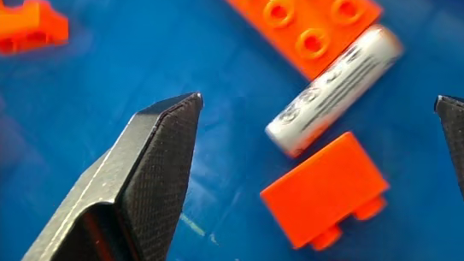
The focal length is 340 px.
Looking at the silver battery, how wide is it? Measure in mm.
14 mm.
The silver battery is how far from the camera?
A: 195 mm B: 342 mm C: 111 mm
C
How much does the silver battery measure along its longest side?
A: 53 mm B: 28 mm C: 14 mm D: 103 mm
A
